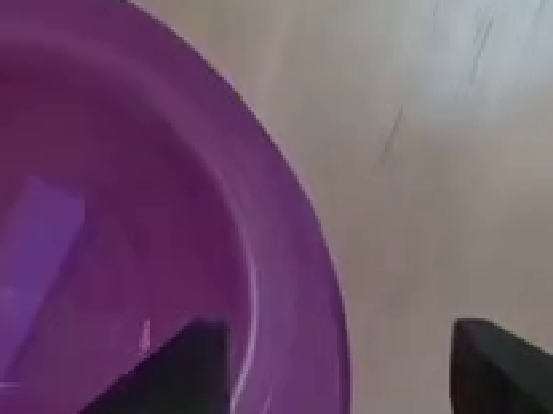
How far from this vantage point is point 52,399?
0.151 metres

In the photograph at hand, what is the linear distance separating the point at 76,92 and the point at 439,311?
74 mm

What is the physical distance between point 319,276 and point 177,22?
49 mm

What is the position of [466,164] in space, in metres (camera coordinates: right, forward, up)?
(0.033, 0.151, 0.007)

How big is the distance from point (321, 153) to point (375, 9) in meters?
0.026

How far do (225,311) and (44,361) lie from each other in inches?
1.29

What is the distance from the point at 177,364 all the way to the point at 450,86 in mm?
79

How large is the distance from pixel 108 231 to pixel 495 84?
7.0 cm

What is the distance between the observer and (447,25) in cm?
14.6

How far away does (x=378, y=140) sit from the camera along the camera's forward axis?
150mm

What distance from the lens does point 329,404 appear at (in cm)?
14.8

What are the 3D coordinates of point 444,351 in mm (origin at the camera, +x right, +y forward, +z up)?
(30, 157, -26)

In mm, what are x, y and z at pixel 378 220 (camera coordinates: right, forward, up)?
(18, 152, -2)

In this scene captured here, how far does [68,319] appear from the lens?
14.8 centimetres

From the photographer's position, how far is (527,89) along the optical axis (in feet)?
0.486

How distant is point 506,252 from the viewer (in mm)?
154

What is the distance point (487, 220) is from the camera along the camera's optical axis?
0.500 ft

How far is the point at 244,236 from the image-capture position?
0.146 m
